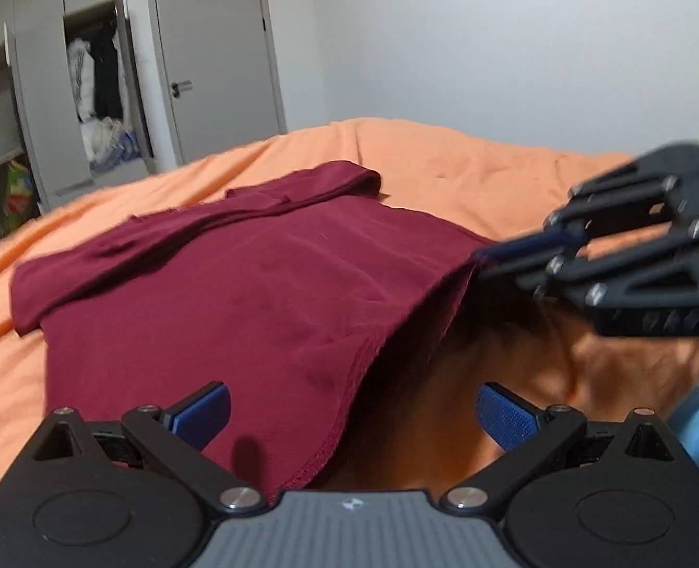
Prompt: Can you tell how far the point at (660, 96) is from the camera, in meters? Reply in plain English.
Response: It's about 0.87 m away.

Prompt: Need to know if the point at (536, 92) is further from the camera than the point at (187, 122).
Response: No

Prompt: How far into the scene is the point at (264, 3), counting from the camera, in meters? Reply in plain English.
Response: 2.34 m, roughly.

